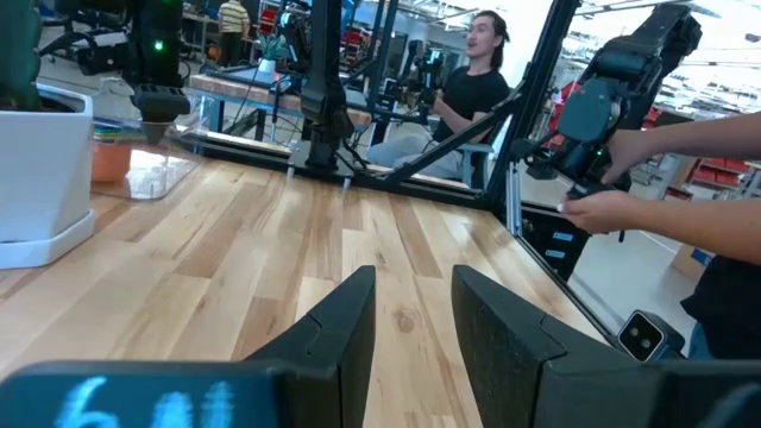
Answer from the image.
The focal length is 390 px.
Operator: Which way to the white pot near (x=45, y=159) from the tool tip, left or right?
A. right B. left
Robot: B
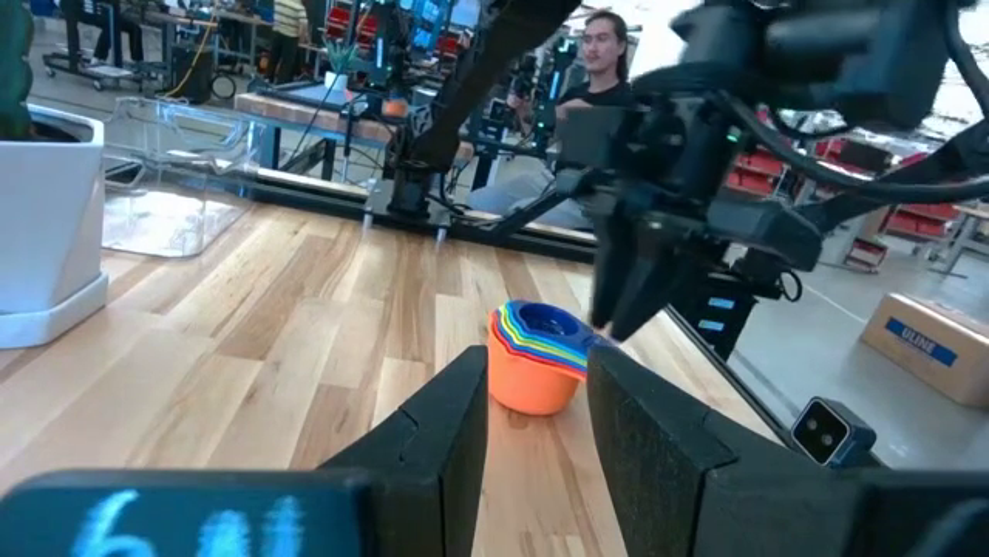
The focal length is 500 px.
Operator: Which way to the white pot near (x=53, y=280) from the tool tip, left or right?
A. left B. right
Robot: A
